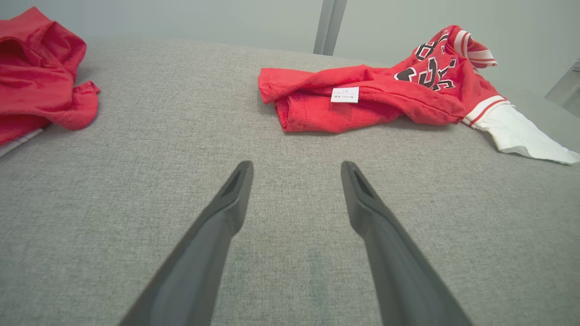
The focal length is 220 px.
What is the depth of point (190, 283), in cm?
5.8
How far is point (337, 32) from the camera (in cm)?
68.0
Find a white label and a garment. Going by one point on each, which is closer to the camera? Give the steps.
White label: pixel (345, 95), depth ≈ 21.4 cm
Garment: pixel (67, 101), depth ≈ 18.2 cm
Compare the depths: 18.2 < 21.4
Closer to the camera: garment
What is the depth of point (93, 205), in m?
0.14
